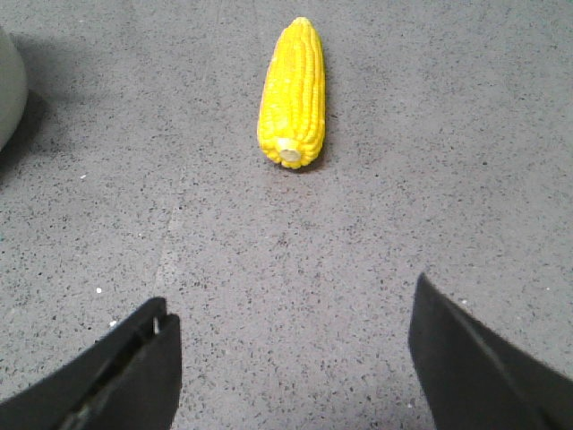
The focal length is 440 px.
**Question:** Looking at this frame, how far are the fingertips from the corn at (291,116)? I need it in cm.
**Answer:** 23 centimeters

